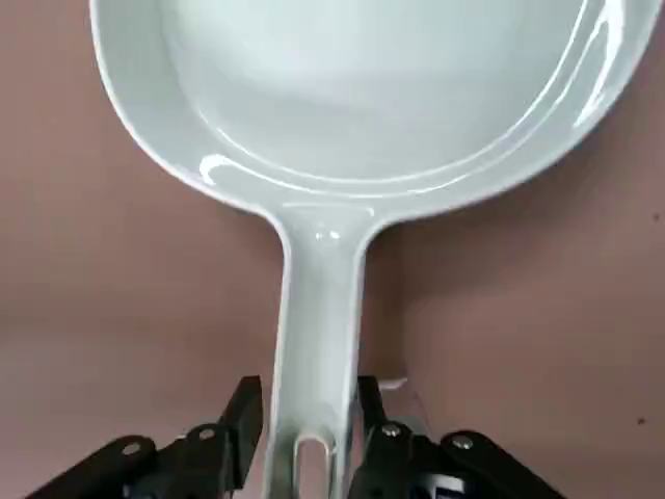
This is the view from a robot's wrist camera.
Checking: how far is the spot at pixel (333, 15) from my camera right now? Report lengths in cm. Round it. 20 cm.
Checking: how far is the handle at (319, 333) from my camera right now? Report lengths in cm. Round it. 15 cm.
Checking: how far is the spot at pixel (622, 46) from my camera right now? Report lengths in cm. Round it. 15 cm.
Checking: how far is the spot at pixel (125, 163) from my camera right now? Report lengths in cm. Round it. 23 cm.
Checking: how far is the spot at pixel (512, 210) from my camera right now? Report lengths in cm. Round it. 20 cm.
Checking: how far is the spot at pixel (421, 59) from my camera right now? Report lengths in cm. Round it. 20 cm.
